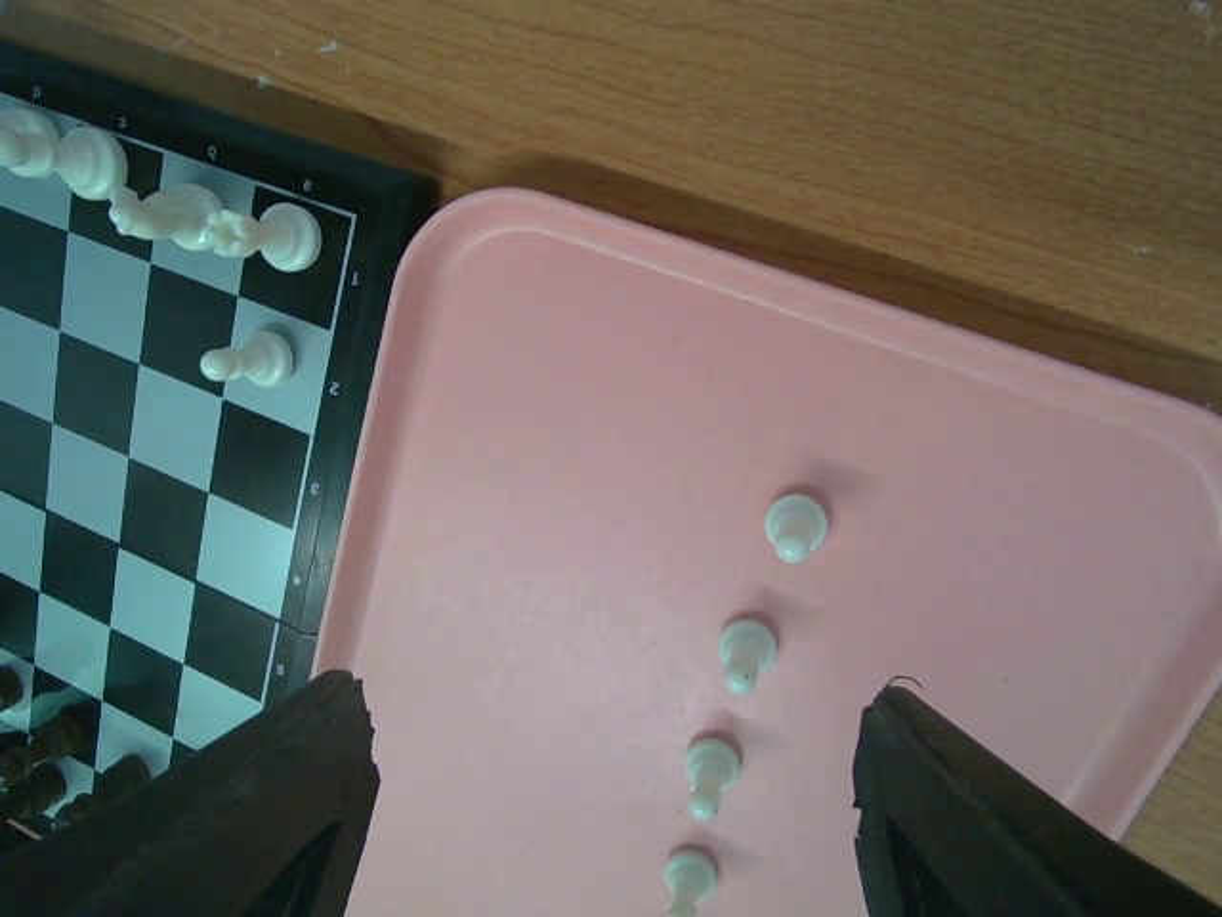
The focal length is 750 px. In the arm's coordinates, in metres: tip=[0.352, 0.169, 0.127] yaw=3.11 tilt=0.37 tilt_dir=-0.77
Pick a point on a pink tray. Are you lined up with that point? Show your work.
Pink tray: at (604, 390)
Spot straight below the gripper: (736, 503)
Offset right in the picture ≈ -0.037 m
Offset up in the picture ≈ 0.029 m
Picture right, in the arm's axes = (cos(yaw), sin(yaw)) = (cos(3.11), sin(3.11)) = (-1.000, 0.032)
Picture up, in the arm's axes = (-sin(yaw), cos(yaw)) = (-0.032, -1.000)
Move = offset right * picture right + offset up * picture up = -0.037 * (-1.000, 0.032) + 0.029 * (-0.032, -1.000) = (0.036, -0.030) m
Goal = tip + move = (0.352, 0.169) + (0.036, -0.030) = (0.388, 0.139) m
Distance to move = sqrt(0.036^2 + (-0.030)^2) = 0.047 m
Lined up (within 0.02 m)? 0.047 >= 0.02, so no
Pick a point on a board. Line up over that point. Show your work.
Board: at (172, 501)
Spot straight below the gripper: (736, 503)
Offset right in the picture ≈ -0.176 m
Offset up in the picture ≈ -0.011 m
Picture right, in the arm's axes = (cos(yaw), sin(yaw)) = (cos(3.11), sin(3.11)) = (-1.000, 0.032)
Picture up, in the arm's axes = (-sin(yaw), cos(yaw)) = (-0.032, -1.000)
Move = offset right * picture right + offset up * picture up = -0.176 * (-1.000, 0.032) + (-0.011) * (-0.032, -1.000) = (0.176, 0.005) m
Goal = tip + move = (0.352, 0.169) + (0.176, 0.005) = (0.528, 0.174) m
Distance to move = sqrt(0.176^2 + 0.005^2) = 0.176 m
Lined up to begin with (within 0.02 m)? 0.176 >= 0.02, so no
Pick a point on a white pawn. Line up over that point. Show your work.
White pawn: at (264, 362)
Spot straight below the gripper: (736, 503)
Offset right in the picture ≈ -0.129 m
Offset up in the picture ≈ 0.035 m
Picture right, in the arm's axes = (cos(yaw), sin(yaw)) = (cos(3.11), sin(3.11)) = (-1.000, 0.032)
Picture up, in the arm's axes = (-sin(yaw), cos(yaw)) = (-0.032, -1.000)
Move = offset right * picture right + offset up * picture up = -0.129 * (-1.000, 0.032) + 0.035 * (-0.032, -1.000) = (0.128, -0.039) m
Goal = tip + move = (0.352, 0.169) + (0.128, -0.039) = (0.480, 0.130) m
Distance to move = sqrt(0.128^2 + (-0.039)^2) = 0.134 m
Lined up to begin with (within 0.02 m)? 0.134 >= 0.02, so no
